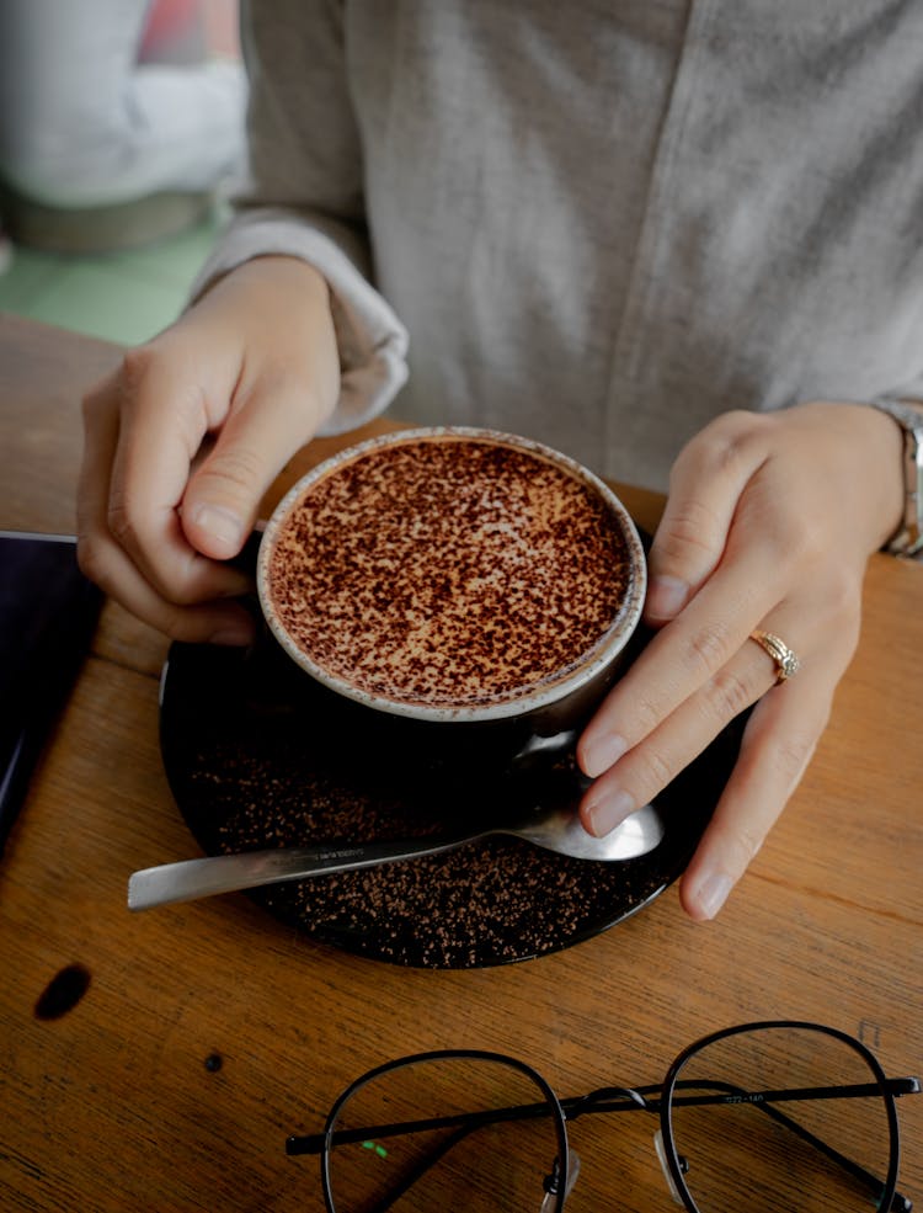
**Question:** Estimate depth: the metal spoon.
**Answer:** 28.5 cm

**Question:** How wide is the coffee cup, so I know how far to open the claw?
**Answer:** 10.1 cm

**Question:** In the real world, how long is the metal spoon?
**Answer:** 13.1 cm

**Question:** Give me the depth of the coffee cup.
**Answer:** 30.9 cm

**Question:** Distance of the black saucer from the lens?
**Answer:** 30.5 cm

